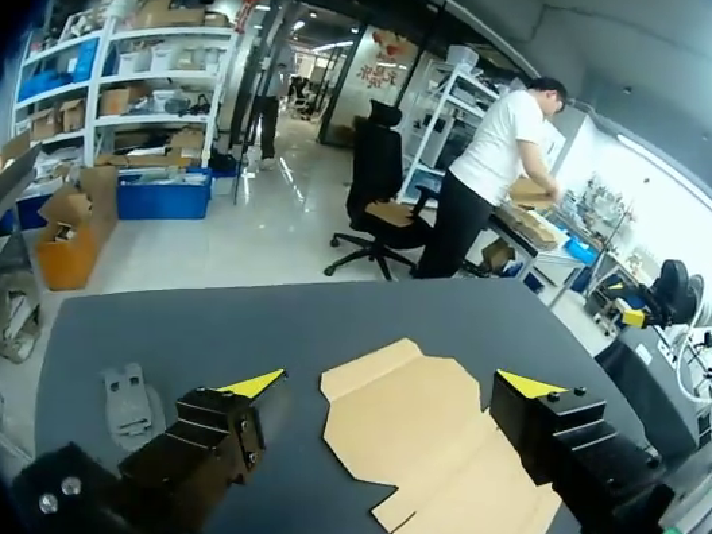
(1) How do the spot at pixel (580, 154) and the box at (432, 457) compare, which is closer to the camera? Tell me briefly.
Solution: Looks like the box at (432, 457).
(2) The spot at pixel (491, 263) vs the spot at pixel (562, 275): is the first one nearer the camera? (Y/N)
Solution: Y
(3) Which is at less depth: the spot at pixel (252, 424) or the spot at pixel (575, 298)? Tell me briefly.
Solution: The spot at pixel (252, 424), by the look of it.
